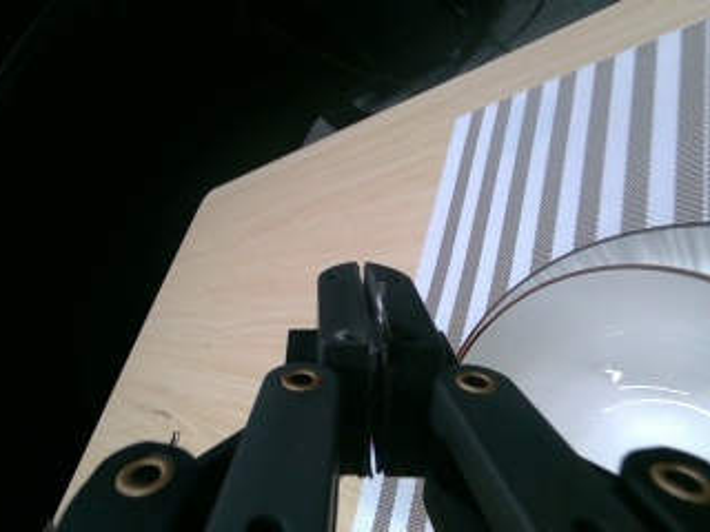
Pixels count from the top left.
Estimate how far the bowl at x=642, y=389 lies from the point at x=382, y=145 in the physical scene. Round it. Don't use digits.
thirty-four centimetres

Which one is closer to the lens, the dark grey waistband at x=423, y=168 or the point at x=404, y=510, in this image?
not visible

